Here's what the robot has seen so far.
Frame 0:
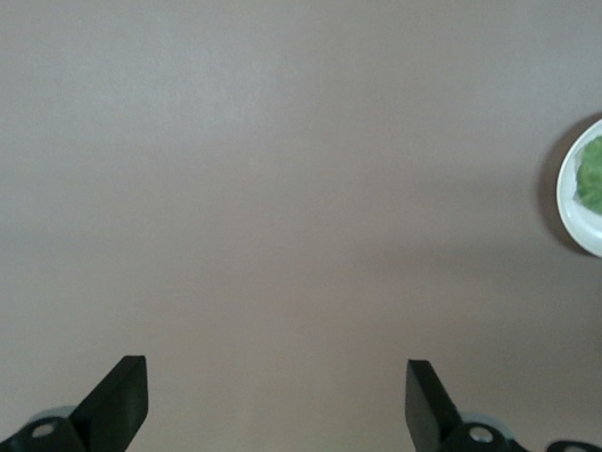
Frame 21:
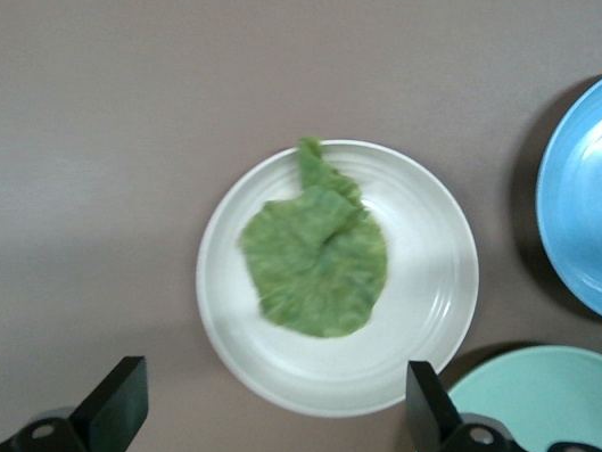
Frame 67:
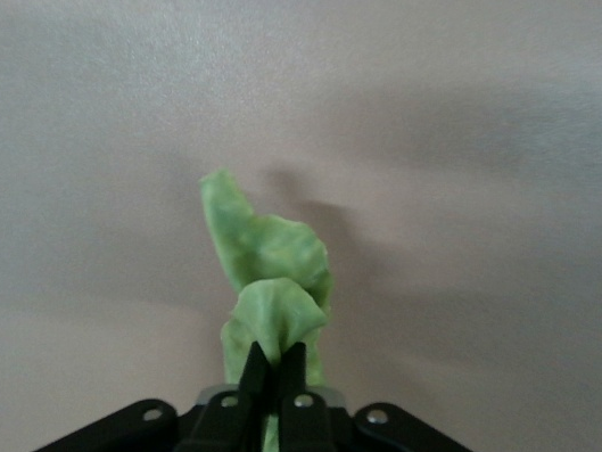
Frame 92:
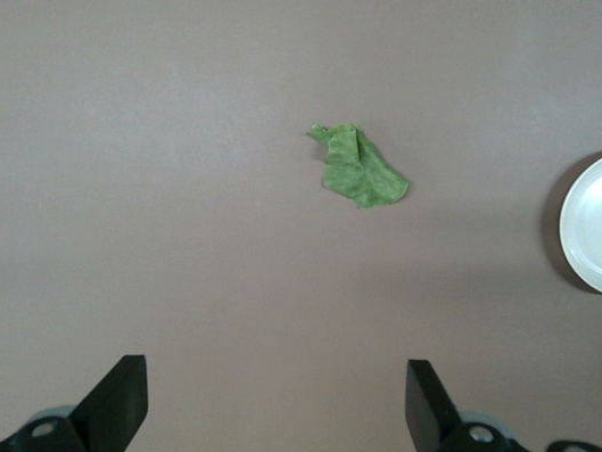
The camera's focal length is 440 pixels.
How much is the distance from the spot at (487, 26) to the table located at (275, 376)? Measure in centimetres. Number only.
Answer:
55.8
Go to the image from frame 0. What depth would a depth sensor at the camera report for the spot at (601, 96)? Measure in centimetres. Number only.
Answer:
55.3
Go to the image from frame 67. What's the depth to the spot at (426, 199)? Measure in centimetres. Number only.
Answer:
18.9
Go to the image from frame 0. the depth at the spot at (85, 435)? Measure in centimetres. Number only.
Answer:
11.7
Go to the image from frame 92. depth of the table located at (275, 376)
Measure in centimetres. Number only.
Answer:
64.2
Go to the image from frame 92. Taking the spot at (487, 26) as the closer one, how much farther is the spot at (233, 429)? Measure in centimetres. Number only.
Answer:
9.5
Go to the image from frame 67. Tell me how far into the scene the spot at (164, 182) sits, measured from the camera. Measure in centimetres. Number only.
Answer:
20.1
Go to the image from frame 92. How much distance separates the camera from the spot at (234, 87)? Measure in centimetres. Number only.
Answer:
59.0
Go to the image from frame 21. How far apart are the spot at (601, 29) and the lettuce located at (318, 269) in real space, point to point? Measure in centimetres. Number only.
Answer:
27.3
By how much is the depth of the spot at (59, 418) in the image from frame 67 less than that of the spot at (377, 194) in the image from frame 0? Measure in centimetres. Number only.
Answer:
35.3
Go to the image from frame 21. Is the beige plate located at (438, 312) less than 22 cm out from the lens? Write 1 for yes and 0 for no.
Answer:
0
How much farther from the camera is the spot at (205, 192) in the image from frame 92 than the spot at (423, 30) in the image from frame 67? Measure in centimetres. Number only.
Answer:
44.1
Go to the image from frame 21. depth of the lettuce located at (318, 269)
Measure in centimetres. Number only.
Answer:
32.0
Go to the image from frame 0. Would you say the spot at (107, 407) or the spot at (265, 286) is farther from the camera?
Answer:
spot at (265, 286)
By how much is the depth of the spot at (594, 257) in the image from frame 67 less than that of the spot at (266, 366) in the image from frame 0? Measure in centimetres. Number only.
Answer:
47.8
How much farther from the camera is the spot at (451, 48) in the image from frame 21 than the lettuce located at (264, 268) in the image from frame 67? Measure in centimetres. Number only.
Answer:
15.3
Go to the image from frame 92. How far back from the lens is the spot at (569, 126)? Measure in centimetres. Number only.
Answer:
57.4
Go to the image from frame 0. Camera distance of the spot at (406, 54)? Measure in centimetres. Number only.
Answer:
55.8
